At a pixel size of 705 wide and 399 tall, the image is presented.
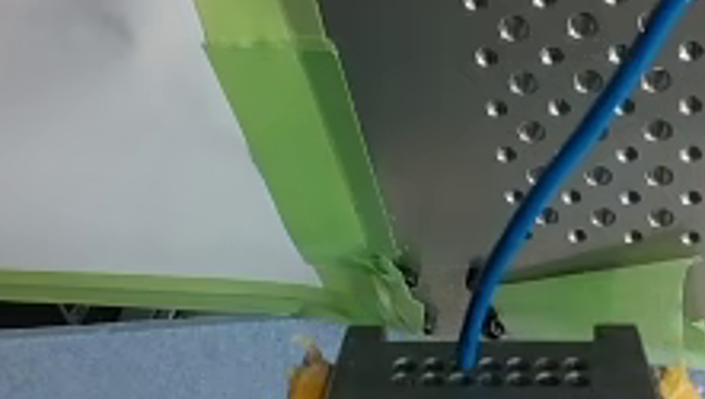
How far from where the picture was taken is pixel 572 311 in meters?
0.367

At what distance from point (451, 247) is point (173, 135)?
0.110 metres

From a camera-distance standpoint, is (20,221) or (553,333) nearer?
(553,333)

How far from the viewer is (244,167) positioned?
0.366m

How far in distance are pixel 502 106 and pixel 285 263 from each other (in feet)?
0.438

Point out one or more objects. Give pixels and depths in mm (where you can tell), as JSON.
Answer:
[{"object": "green tape", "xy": [295, 110], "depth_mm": 335}, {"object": "blue cable", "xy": [607, 97]}]

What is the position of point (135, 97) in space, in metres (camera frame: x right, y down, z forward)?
(-0.075, -0.035, 0.354)

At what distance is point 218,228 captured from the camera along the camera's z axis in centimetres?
40.0

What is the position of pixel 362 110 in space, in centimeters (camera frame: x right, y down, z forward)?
(0.3, -3.0, 32.7)

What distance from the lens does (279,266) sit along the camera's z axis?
0.410 metres

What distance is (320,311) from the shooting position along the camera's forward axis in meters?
0.432

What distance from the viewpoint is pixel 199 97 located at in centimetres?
34.4

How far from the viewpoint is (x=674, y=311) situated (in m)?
0.343

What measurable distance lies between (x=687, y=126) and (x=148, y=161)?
200 mm

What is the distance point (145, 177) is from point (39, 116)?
0.042 meters

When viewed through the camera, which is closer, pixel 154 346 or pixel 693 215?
pixel 693 215

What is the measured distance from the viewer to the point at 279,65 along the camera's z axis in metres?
0.322

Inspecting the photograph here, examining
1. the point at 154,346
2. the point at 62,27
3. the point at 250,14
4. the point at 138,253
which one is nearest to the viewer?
the point at 250,14
